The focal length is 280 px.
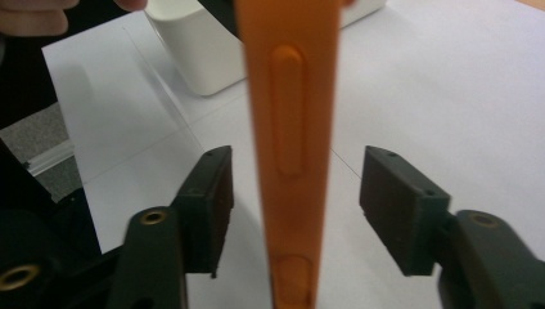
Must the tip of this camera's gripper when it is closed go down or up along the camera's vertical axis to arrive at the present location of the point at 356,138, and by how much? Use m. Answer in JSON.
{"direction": "up", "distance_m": 0.020}

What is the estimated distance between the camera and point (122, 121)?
28.9 cm

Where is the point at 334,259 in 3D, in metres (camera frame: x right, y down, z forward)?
(0.044, 0.073, 0.195)

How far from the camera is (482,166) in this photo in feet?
0.720

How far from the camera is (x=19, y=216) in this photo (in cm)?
24.9

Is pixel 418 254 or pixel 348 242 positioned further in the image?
pixel 348 242

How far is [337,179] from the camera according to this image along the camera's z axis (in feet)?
0.746

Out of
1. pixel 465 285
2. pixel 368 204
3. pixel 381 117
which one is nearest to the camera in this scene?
pixel 465 285

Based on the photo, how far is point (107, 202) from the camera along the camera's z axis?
0.786 feet

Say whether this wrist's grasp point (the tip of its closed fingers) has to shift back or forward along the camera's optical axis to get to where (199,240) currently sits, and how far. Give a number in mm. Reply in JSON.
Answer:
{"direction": "back", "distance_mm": 40}

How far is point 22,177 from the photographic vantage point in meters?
0.368

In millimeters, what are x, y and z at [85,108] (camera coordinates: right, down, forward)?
(-205, -50, 304)

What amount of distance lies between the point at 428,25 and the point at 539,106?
0.459ft

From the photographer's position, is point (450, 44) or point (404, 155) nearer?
point (404, 155)

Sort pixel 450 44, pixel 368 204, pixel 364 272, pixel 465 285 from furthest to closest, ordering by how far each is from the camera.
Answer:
pixel 450 44, pixel 364 272, pixel 368 204, pixel 465 285

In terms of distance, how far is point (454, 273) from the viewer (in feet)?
0.212

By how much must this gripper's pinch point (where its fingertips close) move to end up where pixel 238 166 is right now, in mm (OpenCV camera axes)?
(-38, 4, 132)

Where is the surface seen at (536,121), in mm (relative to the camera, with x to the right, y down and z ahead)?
(224, -28, 236)

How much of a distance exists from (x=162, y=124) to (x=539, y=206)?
31.9 cm

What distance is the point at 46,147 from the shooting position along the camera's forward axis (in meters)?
1.143

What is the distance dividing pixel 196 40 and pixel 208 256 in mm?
208

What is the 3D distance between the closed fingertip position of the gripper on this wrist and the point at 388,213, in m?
0.040

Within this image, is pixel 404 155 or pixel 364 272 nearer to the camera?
pixel 364 272

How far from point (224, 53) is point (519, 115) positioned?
0.266m

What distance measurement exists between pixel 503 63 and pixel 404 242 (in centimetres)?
29.8

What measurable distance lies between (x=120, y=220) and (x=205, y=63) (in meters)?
0.154

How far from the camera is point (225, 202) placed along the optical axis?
0.296ft
